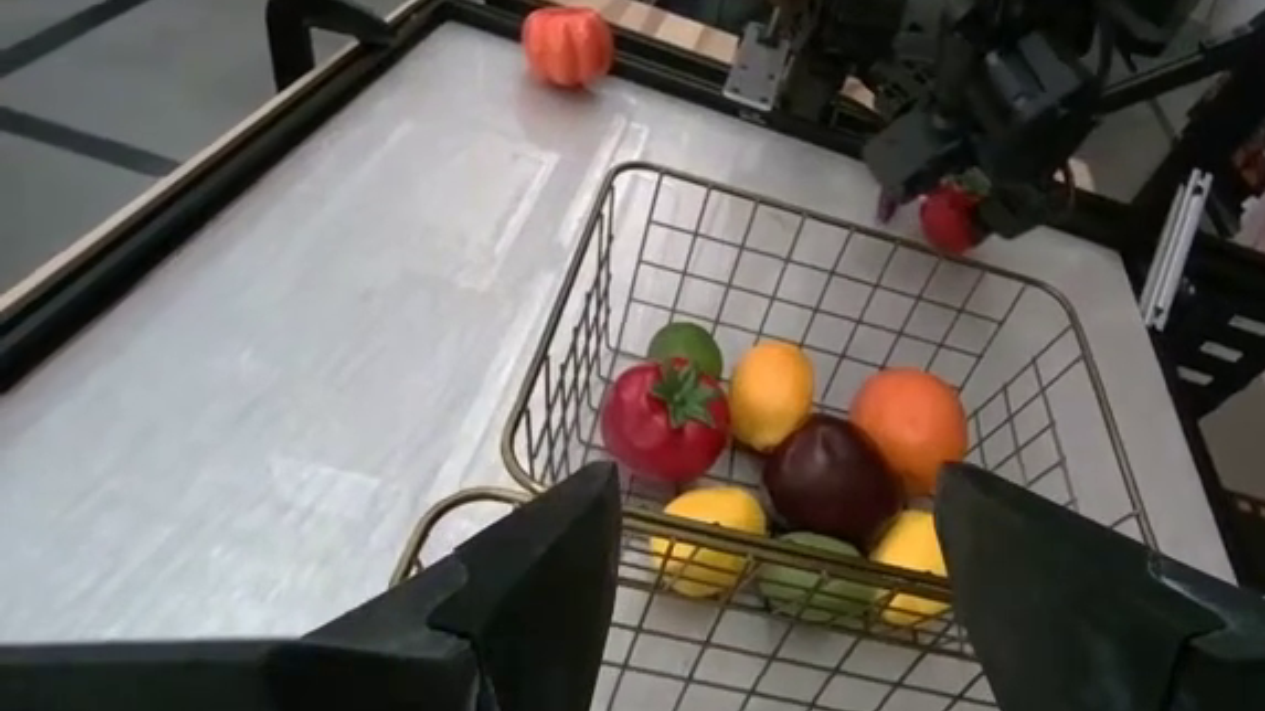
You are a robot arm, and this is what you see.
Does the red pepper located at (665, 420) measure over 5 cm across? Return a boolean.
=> true
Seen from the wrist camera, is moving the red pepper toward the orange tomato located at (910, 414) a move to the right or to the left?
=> right
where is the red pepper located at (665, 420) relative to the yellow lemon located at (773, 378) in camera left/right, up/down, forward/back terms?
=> 6.0 cm to the left / 2.1 cm down / 6.5 cm back
